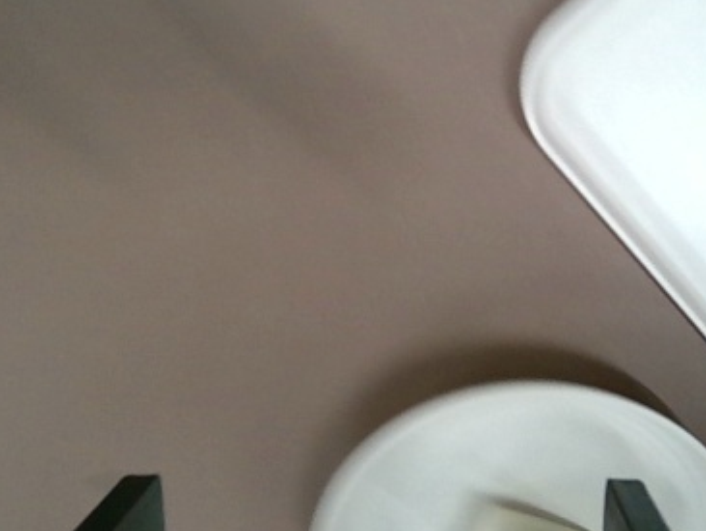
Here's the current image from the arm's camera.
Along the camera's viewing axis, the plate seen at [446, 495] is 34.0 cm out.
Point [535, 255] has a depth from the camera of 30.6 cm.
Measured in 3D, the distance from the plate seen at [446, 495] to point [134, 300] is 16.3 cm.
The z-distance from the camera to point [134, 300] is 33.6 cm.
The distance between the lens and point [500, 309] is 31.7 cm.
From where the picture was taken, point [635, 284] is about 30.4 cm away.
